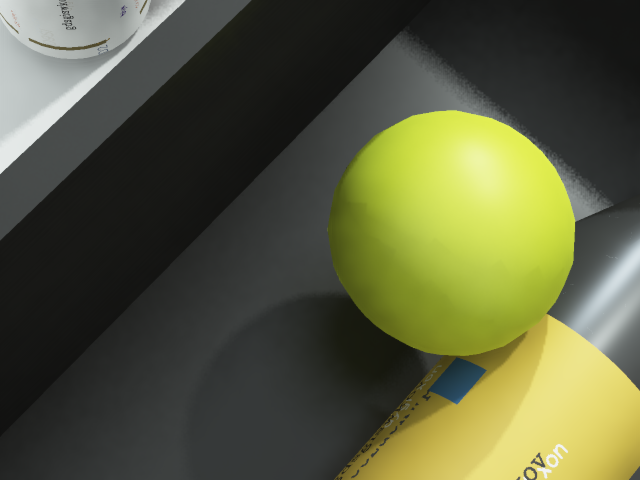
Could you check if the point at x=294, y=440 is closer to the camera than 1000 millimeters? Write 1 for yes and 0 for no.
1

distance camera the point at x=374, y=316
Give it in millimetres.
Around 393 millimeters.

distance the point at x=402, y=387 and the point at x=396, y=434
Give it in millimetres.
Around 64 millimeters.

